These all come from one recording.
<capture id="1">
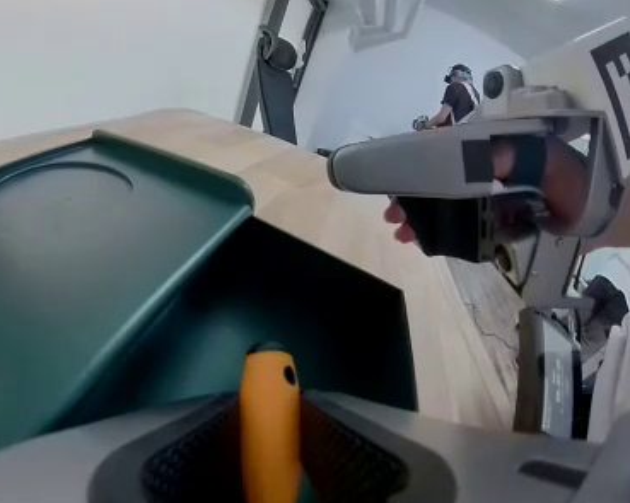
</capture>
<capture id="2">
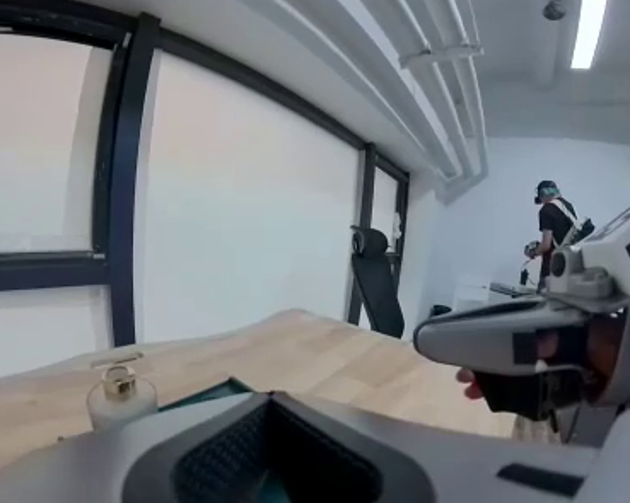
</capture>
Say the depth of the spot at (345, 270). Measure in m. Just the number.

1.876

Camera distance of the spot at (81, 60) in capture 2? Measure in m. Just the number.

0.486

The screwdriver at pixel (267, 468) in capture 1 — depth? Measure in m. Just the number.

0.081

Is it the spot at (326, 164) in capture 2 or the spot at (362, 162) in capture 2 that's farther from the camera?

spot at (362, 162) in capture 2

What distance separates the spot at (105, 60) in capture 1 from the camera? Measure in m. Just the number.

0.534

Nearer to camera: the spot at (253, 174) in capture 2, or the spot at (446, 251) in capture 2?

spot at (253, 174) in capture 2

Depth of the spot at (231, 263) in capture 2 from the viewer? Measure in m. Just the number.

1.060

